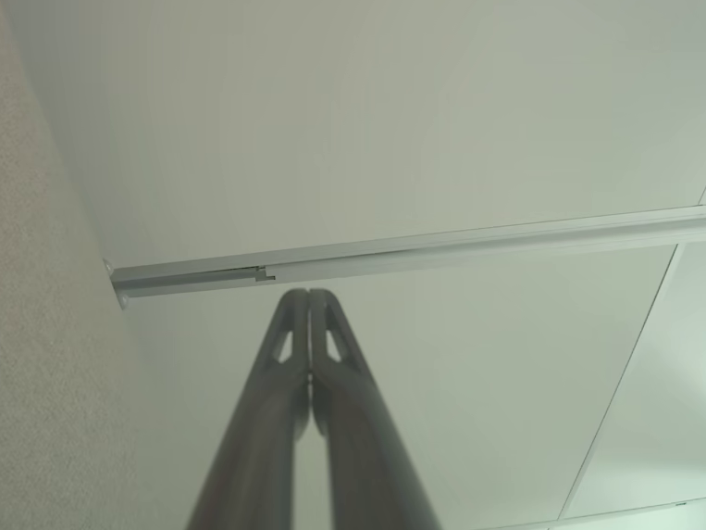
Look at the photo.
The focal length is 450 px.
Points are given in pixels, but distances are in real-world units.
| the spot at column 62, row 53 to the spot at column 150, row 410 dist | 0.447 m. |
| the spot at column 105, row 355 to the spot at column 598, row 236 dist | 0.777 m. |
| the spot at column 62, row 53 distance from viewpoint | 0.531 m. |
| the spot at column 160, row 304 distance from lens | 0.784 m. |
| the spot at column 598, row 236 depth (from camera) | 0.808 m. |
